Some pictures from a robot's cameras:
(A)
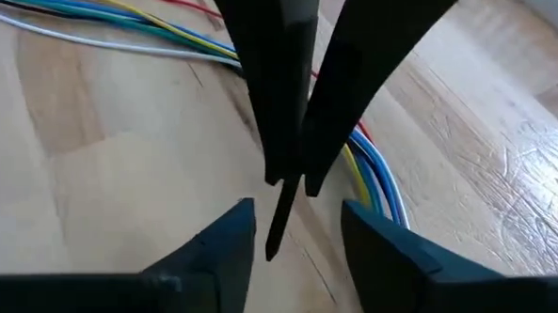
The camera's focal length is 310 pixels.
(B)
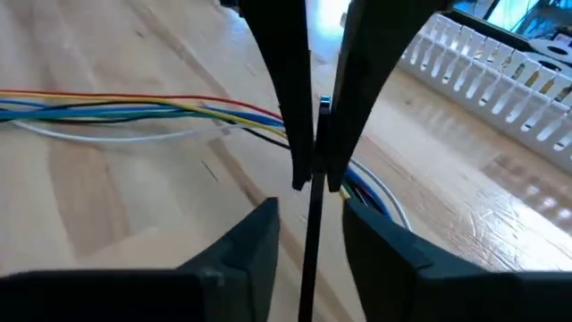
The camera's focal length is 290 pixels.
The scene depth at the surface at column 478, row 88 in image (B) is 27.6 cm.
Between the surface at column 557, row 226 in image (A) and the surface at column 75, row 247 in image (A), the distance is 21.7 cm.
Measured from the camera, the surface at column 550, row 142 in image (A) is 17.6 cm away.
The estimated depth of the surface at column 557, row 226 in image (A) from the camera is 15.0 cm.
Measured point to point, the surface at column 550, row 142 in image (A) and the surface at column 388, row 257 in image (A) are 16.9 cm apart.
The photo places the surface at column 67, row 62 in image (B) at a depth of 24.3 cm.
